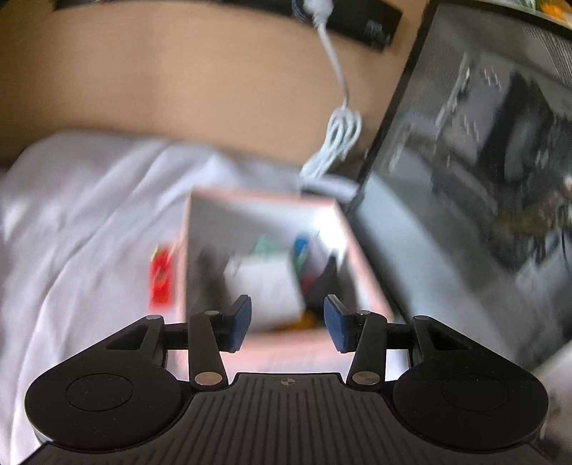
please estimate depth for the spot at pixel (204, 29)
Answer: 25.9 cm.
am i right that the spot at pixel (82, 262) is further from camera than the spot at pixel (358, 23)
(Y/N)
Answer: N.
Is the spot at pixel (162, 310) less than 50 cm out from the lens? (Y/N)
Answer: Y.
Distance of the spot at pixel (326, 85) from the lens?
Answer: 36.0 cm.
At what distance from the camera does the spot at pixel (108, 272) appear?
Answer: 25.2 cm.
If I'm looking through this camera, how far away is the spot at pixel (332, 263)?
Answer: 32.6 cm.
